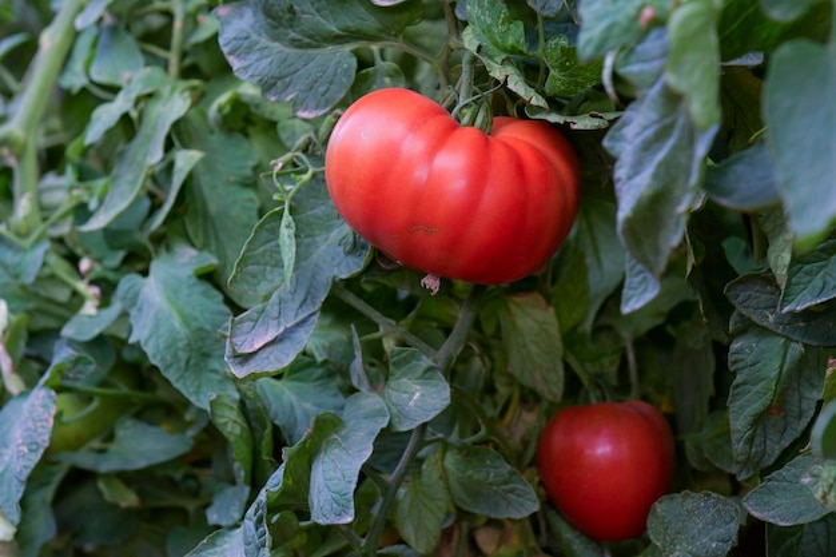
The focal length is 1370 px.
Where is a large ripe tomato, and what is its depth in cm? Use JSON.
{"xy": [453, 187], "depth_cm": 56.9}
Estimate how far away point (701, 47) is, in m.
0.452
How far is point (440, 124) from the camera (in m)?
0.584
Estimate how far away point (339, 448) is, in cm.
61.5
